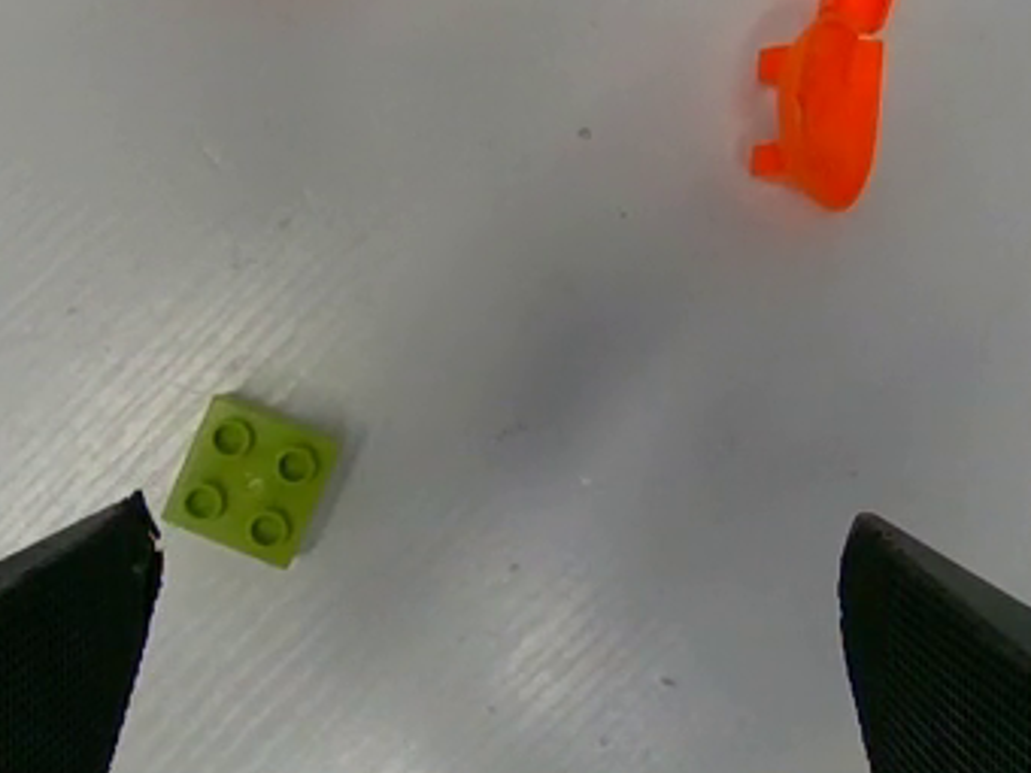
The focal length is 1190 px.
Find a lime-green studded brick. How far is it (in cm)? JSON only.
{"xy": [256, 471], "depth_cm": 27.5}
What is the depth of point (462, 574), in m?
0.300
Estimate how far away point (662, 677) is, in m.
0.307
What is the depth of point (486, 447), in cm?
30.0
